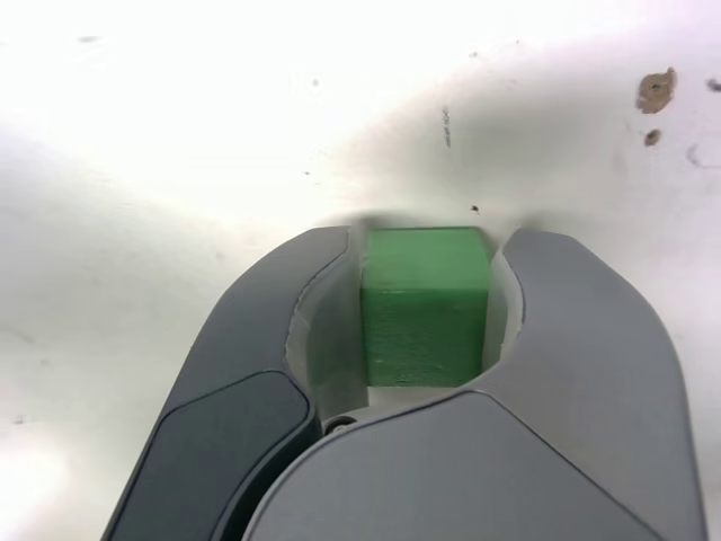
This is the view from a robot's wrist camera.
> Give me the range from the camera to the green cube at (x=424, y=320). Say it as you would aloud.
twelve centimetres
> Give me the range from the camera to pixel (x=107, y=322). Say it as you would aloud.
twenty-one centimetres
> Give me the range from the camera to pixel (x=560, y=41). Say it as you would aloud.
thirteen centimetres
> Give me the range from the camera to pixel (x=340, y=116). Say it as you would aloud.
fifteen centimetres
